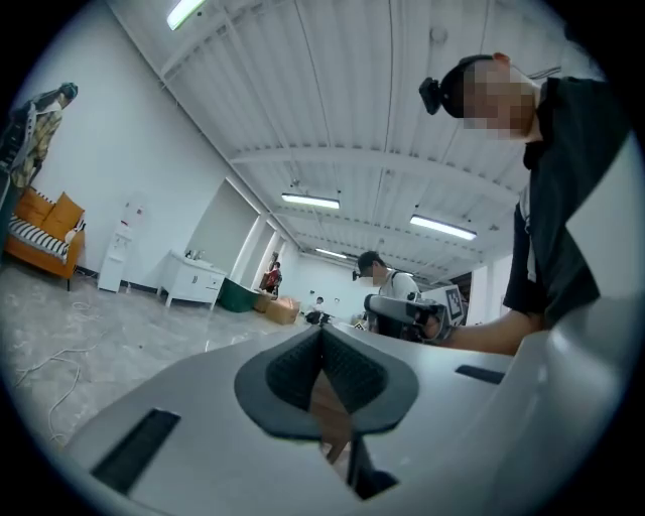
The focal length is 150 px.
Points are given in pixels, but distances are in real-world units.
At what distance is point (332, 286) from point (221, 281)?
3.122m

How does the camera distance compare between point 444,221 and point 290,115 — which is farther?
point 444,221

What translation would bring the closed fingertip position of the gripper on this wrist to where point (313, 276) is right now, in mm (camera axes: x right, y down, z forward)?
(-231, 722, 4714)

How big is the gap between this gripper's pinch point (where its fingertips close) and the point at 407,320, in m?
0.143

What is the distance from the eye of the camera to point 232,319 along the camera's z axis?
7.958ft

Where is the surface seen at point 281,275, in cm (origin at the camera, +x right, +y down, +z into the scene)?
(-124.2, 73.6, 470.6)

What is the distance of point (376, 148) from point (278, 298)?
4035mm

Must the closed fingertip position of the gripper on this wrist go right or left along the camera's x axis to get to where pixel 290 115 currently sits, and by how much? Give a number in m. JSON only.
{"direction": "left", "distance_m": 0.379}

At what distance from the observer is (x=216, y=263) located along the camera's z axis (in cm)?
297.6

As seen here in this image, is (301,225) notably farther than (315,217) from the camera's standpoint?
Yes

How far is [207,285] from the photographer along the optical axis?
7.421ft

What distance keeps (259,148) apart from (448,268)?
553.4 cm

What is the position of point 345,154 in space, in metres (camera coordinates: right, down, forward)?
(0.308, -1.240, 1.721)

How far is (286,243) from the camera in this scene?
4.838 metres

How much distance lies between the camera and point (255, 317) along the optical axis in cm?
315.4

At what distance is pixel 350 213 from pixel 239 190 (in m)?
2.503

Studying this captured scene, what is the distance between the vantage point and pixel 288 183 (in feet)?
9.503

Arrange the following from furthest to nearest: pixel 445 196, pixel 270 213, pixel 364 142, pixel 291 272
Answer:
1. pixel 291 272
2. pixel 270 213
3. pixel 445 196
4. pixel 364 142

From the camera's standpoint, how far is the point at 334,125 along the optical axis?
1491 mm

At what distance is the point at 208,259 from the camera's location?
2747 mm

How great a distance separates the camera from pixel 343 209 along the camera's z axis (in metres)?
3.140

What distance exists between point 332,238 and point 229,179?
3.194m

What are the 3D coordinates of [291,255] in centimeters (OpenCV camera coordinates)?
(-96.1, 9.8, 496.2)

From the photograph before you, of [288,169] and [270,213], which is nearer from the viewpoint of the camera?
[288,169]

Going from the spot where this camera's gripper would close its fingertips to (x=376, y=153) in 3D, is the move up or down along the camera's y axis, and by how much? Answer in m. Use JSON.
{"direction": "up", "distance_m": 1.272}

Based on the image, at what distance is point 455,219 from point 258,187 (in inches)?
159.77

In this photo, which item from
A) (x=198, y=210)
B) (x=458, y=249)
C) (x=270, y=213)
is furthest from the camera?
(x=270, y=213)
